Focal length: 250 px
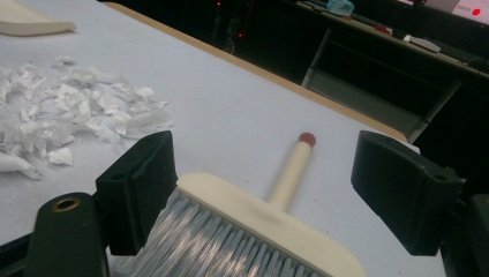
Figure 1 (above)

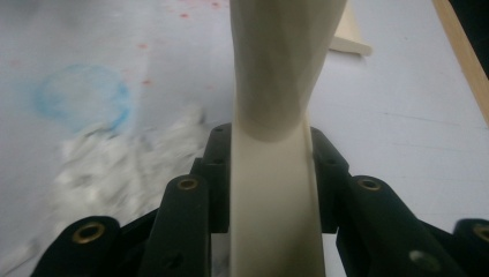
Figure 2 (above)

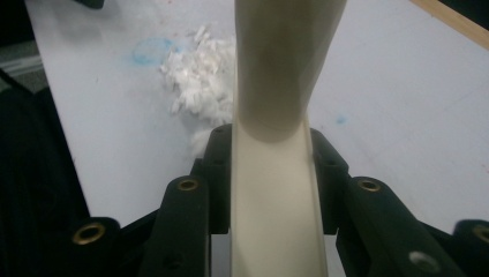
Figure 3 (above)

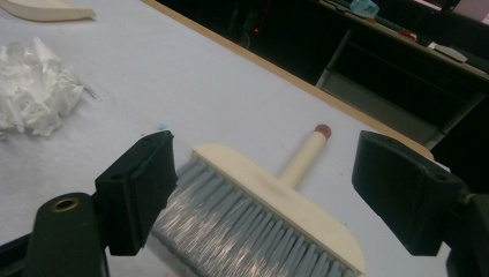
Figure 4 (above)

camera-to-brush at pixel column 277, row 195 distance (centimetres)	21
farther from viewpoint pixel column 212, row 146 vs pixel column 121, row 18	pixel column 121, row 18
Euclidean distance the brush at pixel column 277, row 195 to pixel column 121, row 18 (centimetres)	41
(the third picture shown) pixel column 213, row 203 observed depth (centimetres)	8
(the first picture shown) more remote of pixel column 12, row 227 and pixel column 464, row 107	pixel column 464, row 107
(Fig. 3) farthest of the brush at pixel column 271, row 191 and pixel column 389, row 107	pixel column 389, row 107
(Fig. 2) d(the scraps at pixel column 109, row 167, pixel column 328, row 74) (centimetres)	19
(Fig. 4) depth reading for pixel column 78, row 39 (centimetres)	34
